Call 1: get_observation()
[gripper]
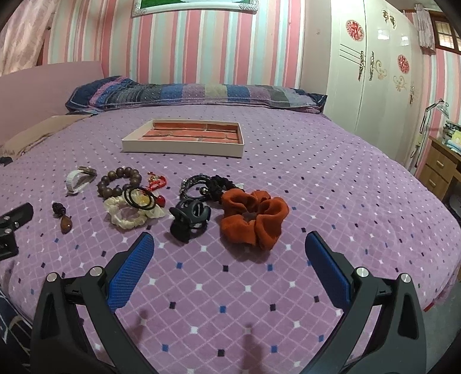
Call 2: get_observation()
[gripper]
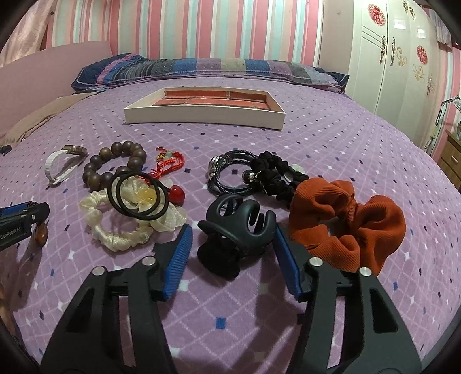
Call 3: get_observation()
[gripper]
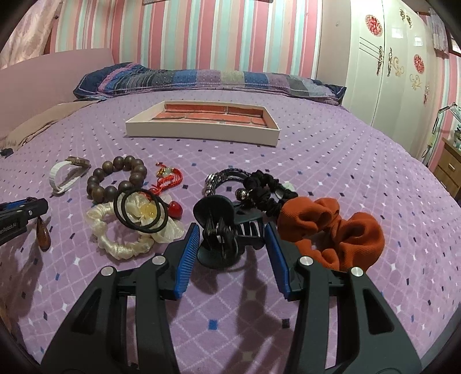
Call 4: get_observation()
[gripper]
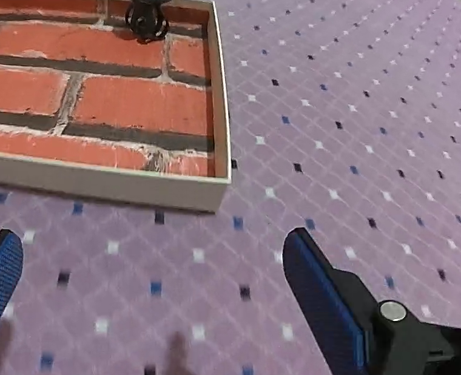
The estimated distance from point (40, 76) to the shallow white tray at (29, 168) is 12.6 centimetres.
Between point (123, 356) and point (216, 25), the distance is 29.4 centimetres.
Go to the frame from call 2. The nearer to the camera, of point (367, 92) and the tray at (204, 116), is the tray at (204, 116).
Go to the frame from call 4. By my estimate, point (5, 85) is 26.9 centimetres from the camera.
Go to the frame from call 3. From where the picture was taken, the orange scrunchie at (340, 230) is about 11.5 centimetres away.
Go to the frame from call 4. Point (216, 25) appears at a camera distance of 33.6 centimetres.
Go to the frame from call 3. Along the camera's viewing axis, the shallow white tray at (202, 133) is 34.0 centimetres out.
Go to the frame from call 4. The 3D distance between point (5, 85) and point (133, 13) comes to 14.7 centimetres.
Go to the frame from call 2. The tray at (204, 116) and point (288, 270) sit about 30.3 centimetres from each other.
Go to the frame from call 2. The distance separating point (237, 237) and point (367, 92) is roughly 166.4 centimetres.
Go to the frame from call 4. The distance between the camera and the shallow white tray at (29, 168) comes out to 20.4 centimetres.
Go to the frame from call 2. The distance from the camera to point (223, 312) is 9.2 centimetres.
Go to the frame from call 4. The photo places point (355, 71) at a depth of 39.8 centimetres.
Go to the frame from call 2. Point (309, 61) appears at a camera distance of 140.3 centimetres.
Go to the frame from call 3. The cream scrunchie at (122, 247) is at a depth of 11.9 centimetres.
